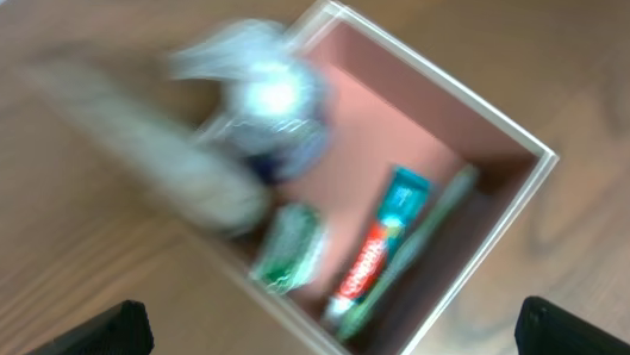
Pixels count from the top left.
**Question:** How far is pixel (560, 8) from me, looking through this camera?
**Answer:** 15.1 inches.

**Question:** Please tell me the depth of pixel (236, 211) as seen from the camera.
**Answer:** 10.5 inches.

**Question:** What's the distance to pixel (481, 91) from the camera position?
**Answer:** 14.4 inches.

**Question:** How far is pixel (191, 338) from me, looking through this camera?
**Answer:** 12.7 inches.

**Question:** how far apart pixel (481, 91) and pixel (560, 8)
**Answer:** 5.0 inches.

**Question:** Give an estimate of the distance between pixel (49, 70) and pixel (191, 338).
**Answer:** 11.8 inches.

